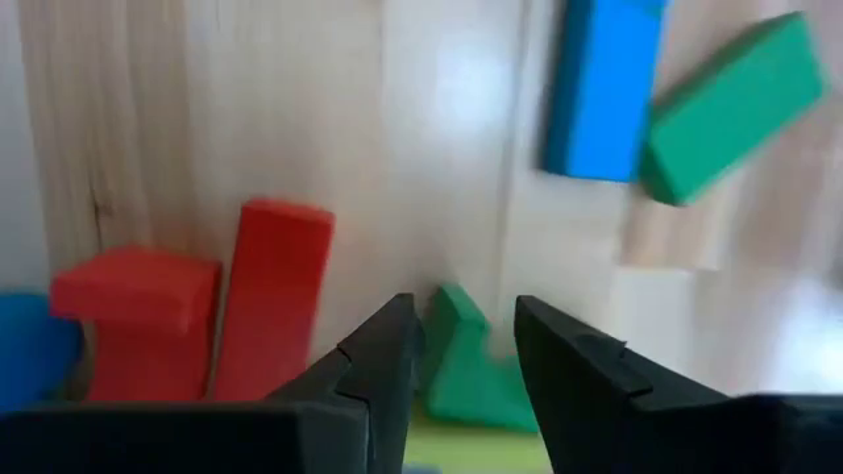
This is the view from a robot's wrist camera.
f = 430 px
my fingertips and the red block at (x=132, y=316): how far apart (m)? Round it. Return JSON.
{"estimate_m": 0.08}

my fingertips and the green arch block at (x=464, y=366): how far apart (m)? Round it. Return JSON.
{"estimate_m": 0.02}

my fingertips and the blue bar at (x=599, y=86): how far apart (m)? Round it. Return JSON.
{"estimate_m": 0.07}

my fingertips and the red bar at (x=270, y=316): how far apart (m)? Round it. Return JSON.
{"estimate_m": 0.05}

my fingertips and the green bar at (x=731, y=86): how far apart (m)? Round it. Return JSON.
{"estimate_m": 0.11}

